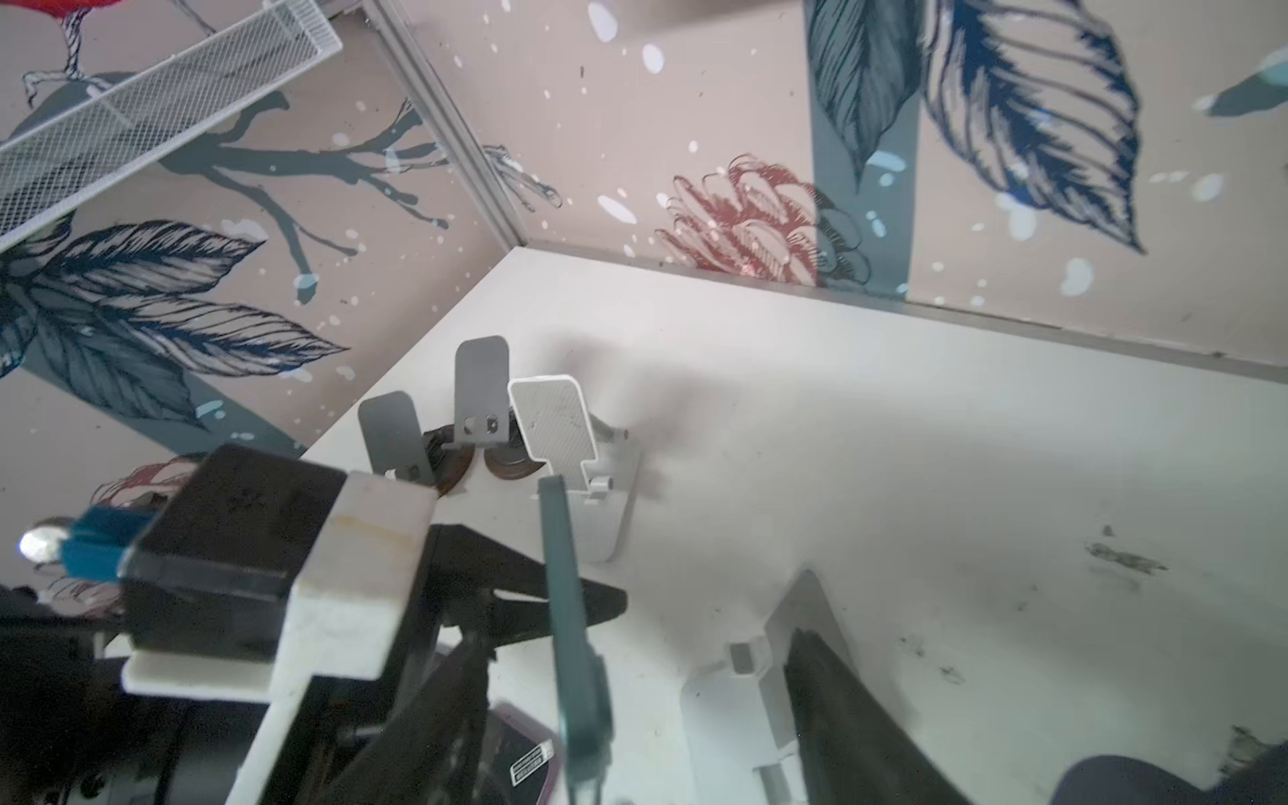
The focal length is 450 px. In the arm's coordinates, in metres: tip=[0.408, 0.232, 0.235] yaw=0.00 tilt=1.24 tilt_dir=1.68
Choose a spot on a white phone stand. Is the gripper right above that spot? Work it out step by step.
White phone stand: at (738, 696)
Where the gripper would land: (756, 769)
Error right in the picture ≈ -0.011 m
Error up in the picture ≈ 0.039 m
Picture right, in the arm's axes = (cos(yaw), sin(yaw)) = (cos(0.00), sin(0.00)) = (1.000, 0.000)
Picture up, in the arm's axes = (-sin(yaw), cos(yaw)) = (0.000, 1.000)
Move = error right · picture right + error up · picture up = -0.011 · (1.000, 0.000) + 0.039 · (0.000, 1.000) = (-0.011, 0.039) m
Goal = tip + move = (0.408, 0.232) + (-0.011, 0.039) = (0.397, 0.271) m
Length of the move = √((-0.011)² + 0.039²) = 0.041 m
Lined up (within 0.02 m)? 0.041 ≥ 0.02, so no
